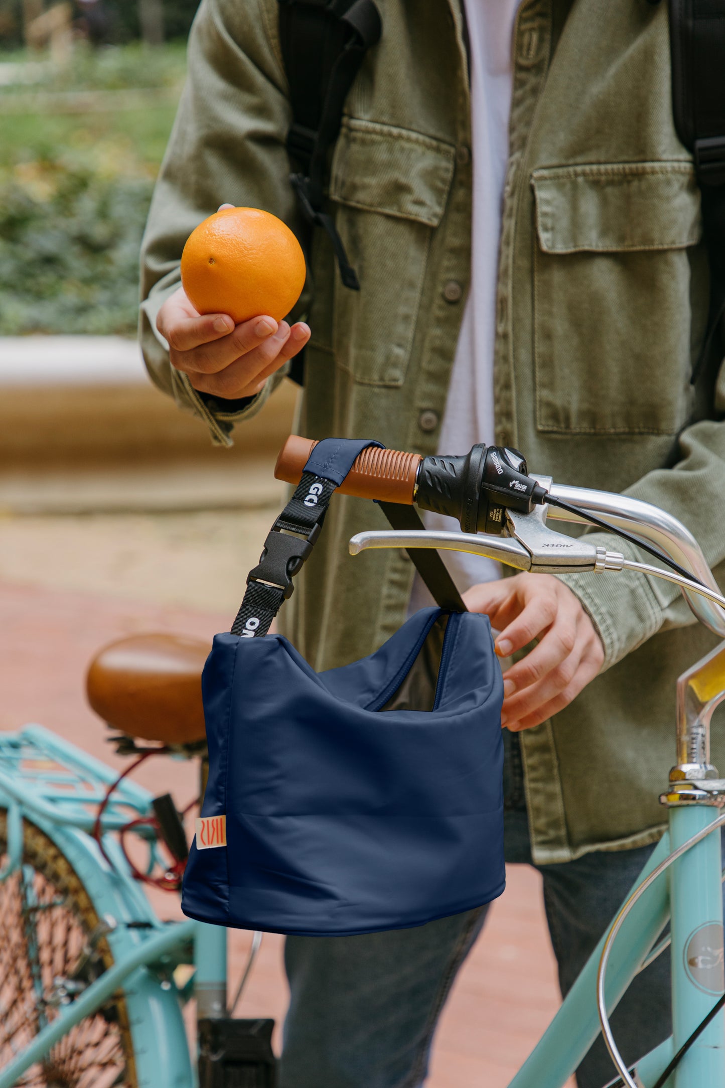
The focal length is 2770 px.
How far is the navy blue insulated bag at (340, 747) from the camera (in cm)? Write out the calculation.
Edges: (343, 439), (340, 934)
Real size ≈ 32.8 cm
Size in pixels = √((343 - 340)² + (934 - 439)²) = 495 px
Distance = focal length × real size / size in pixels = 2770 × 32.8 / 495 = 183.5 cm
